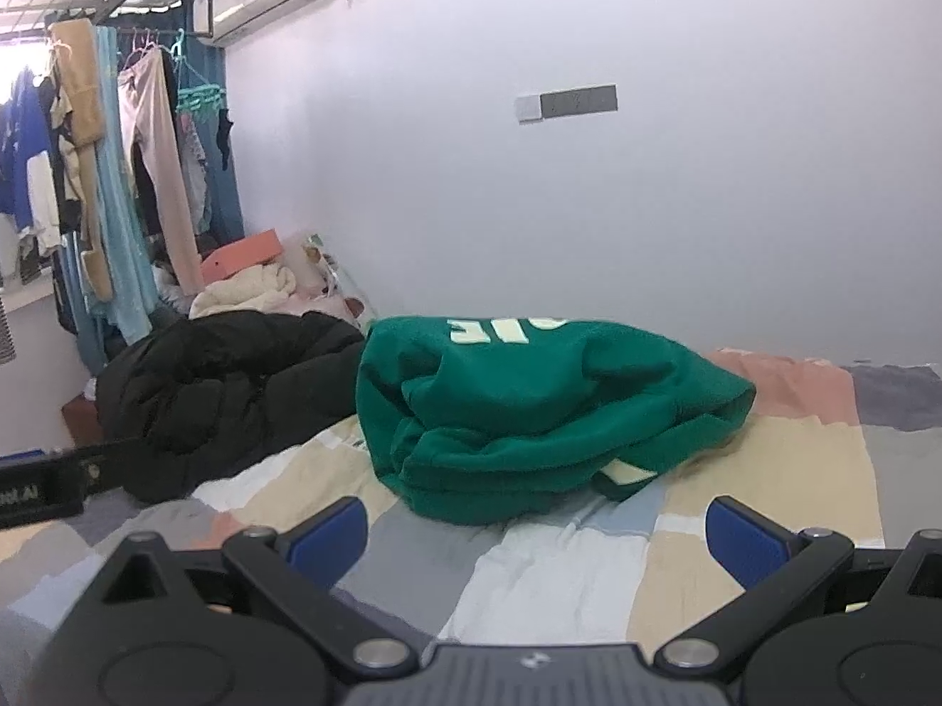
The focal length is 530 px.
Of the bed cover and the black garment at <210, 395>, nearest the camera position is the bed cover.
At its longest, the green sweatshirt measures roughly 50.8 centimetres.
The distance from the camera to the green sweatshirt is 60.3 centimetres.
